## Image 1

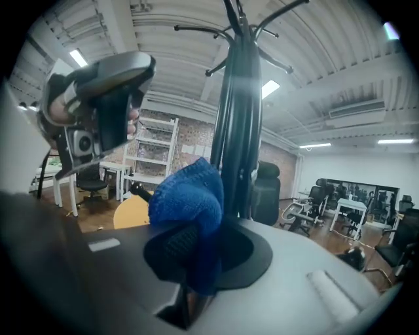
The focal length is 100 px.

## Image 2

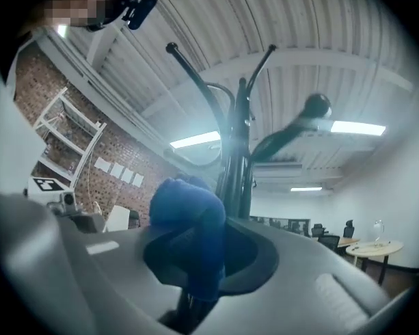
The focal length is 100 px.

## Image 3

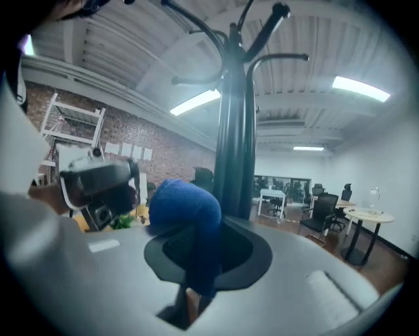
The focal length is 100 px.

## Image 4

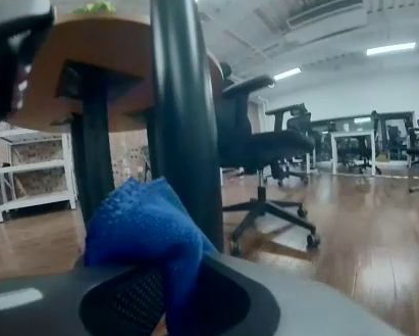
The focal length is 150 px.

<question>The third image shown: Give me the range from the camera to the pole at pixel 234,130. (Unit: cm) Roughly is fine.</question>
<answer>I'd say 13 centimeters.</answer>
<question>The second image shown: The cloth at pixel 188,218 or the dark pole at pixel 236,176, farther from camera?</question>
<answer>The more distant is the dark pole.</answer>
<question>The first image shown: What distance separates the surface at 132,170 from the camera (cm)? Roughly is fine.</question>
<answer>Somewhere near 222 centimeters.</answer>
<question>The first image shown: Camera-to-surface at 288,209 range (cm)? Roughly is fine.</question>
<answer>160 centimeters or so.</answer>
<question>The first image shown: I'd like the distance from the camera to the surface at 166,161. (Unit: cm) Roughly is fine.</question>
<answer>201 centimeters from the camera.</answer>
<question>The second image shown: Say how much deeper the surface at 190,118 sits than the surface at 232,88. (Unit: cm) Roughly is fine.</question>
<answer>The surface at 190,118 sits 74 centimeters further back.</answer>
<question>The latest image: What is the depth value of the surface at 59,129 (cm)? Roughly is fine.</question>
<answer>Depth: 63 centimeters.</answer>
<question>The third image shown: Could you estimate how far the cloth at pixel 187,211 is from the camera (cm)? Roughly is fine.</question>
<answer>It's about 7 centimeters away.</answer>
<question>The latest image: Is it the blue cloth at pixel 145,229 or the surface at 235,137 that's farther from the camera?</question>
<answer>Farther: the surface at 235,137</answer>
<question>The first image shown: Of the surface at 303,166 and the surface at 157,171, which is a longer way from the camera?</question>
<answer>The surface at 303,166.</answer>
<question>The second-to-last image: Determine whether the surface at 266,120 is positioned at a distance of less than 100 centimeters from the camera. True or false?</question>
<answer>false</answer>
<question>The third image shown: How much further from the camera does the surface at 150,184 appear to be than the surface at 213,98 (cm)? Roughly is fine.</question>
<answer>Something like 89 centimeters.</answer>
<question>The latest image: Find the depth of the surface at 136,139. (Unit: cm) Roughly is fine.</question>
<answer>Close to 257 centimeters.</answer>
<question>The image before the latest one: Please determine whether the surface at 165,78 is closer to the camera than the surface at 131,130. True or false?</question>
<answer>true</answer>
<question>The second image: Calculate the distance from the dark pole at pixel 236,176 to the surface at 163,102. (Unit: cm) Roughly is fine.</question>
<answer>approx 199 centimeters</answer>
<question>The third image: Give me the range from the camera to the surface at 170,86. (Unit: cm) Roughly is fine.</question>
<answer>Looks like 174 centimeters.</answer>
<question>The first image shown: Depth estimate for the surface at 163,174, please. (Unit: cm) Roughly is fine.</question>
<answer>248 centimeters.</answer>
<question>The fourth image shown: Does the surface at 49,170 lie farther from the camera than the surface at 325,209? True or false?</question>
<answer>true</answer>
